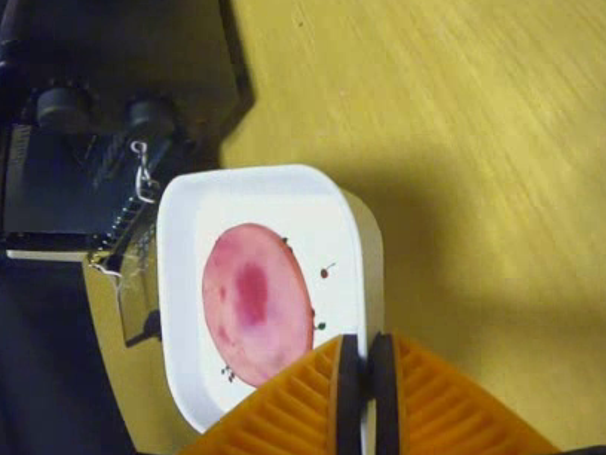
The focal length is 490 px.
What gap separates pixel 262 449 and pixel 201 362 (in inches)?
6.50

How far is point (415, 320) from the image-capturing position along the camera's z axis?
25.3 centimetres

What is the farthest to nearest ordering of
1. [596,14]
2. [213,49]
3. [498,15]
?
[213,49] → [498,15] → [596,14]

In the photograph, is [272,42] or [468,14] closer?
[468,14]

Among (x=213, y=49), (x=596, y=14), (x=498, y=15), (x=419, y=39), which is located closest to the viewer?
(x=596, y=14)

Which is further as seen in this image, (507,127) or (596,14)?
(507,127)

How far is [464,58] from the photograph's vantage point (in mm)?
211

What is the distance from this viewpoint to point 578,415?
0.584 feet

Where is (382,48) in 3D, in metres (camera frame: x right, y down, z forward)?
(0.043, -0.115, 0.254)

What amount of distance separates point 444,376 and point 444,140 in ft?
0.478

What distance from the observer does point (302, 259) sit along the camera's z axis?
0.195m

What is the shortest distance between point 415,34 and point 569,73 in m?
0.095

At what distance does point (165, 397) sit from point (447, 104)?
0.514 metres

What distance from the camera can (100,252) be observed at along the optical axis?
1.721 feet

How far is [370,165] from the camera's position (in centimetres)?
27.0

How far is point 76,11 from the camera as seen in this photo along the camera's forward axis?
0.909 feet

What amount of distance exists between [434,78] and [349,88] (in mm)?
65

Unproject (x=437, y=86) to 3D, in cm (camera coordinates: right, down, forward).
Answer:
(6.6, -7.9, 22.6)

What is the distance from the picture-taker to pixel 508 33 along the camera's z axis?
0.618ft

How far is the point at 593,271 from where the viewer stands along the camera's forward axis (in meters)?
0.171

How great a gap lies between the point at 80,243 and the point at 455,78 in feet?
1.565

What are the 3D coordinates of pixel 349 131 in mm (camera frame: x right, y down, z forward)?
(27, -65, 282)

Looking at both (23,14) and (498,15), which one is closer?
(498,15)
